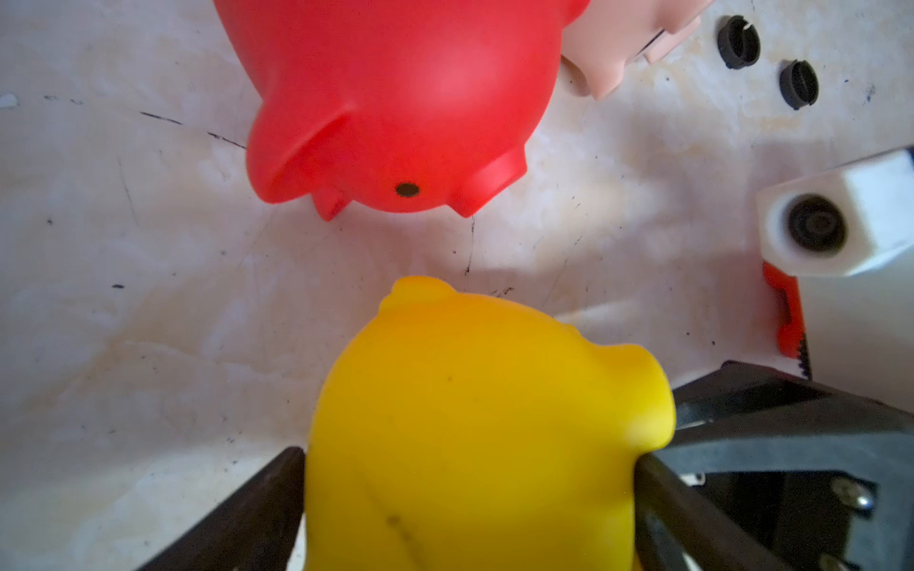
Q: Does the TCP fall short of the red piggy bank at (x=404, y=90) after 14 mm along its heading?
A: Yep
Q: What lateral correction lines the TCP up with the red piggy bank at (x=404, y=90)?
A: For the red piggy bank at (x=404, y=90): 1.3 cm to the left.
